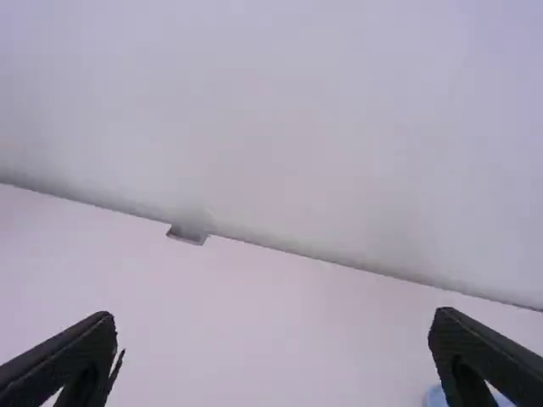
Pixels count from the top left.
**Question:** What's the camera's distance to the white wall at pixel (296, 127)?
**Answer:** 440 millimetres

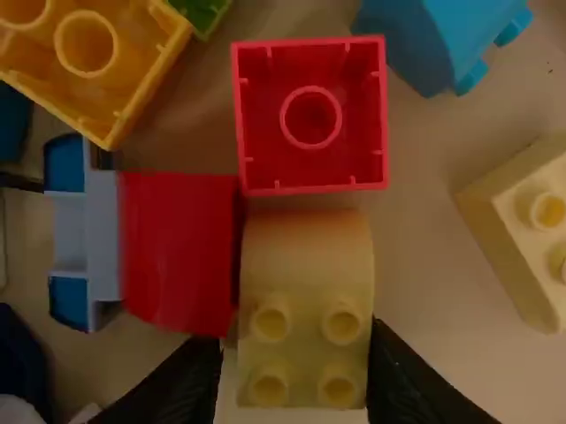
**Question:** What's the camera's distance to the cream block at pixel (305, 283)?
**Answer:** 78 millimetres

